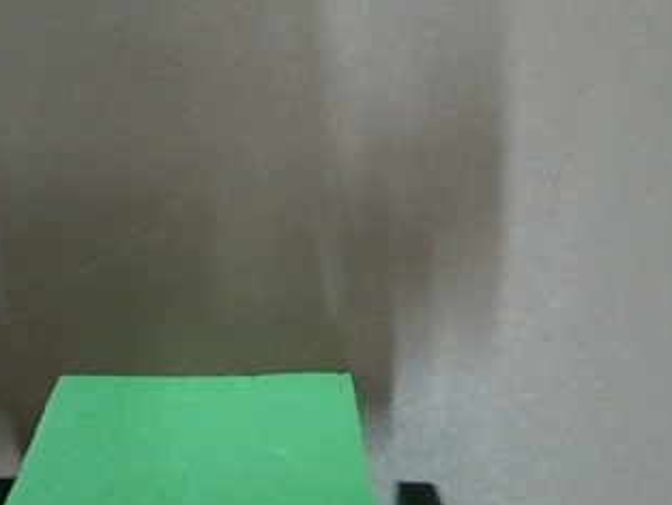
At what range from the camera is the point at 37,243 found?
15.5 centimetres

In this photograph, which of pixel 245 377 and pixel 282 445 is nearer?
pixel 282 445

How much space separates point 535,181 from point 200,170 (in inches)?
2.46

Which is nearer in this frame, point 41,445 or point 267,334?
point 41,445

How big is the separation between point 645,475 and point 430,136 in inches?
3.48

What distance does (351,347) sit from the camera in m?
0.168

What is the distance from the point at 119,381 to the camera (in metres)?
0.164

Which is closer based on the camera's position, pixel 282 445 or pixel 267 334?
pixel 282 445

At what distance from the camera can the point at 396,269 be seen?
0.534ft

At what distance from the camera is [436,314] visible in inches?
6.56

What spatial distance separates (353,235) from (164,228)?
0.118 feet

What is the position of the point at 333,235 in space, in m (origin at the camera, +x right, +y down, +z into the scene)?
(-0.001, -0.003, 0.159)

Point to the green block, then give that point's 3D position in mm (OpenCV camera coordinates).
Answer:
(187, 501), at (-23, 39, 130)

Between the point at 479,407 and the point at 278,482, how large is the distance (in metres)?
0.055

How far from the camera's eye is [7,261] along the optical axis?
0.510 ft

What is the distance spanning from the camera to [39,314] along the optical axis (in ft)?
0.524

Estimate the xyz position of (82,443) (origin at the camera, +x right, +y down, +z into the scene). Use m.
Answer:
(-0.044, 0.033, 0.142)

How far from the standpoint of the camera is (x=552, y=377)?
17.4 centimetres
